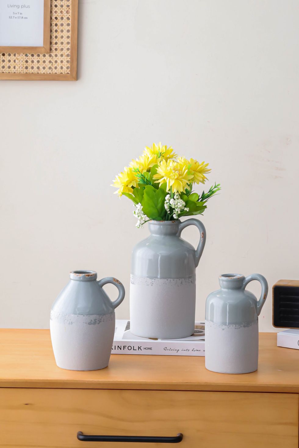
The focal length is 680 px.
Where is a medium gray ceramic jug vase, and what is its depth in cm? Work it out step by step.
Pixel: (165, 281)
Edge pixels: (156, 337), (173, 220)
Apparent size = √((173 - 156)² + (337 - 220)²) = 118 px
Physical size ≈ 22.2 cm
Distance = focal length × physical size / apparent size = 680 × 22.2 / 118 = 127.9 cm
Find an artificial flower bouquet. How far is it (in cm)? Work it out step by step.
Pixel: (163, 185)
Edge pixels: (113, 180), (219, 189)
Apparent size = √((219 - 113)² + (189 - 180)²) = 106 px
Physical size ≈ 20.2 cm
Distance = focal length × physical size / apparent size = 680 × 20.2 / 106 = 129.6 cm
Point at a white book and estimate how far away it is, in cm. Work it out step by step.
Pixel: (156, 345)
Edge pixels: (113, 341), (203, 344)
Apparent size = √((203 - 113)² + (344 - 341)²) = 90 px
Physical size ≈ 16.7 cm
Distance = focal length × physical size / apparent size = 680 × 16.7 / 90 = 126.2 cm
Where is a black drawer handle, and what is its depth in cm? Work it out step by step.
Pixel: (129, 438)
Edge pixels: (76, 437), (182, 439)
Apparent size = √((182 - 76)² + (439 - 437)²) = 106 px
Physical size ≈ 17.6 cm
Distance = focal length × physical size / apparent size = 680 × 17.6 / 106 = 112.9 cm
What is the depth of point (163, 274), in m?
1.267
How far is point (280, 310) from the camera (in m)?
1.323
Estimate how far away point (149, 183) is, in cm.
129.4
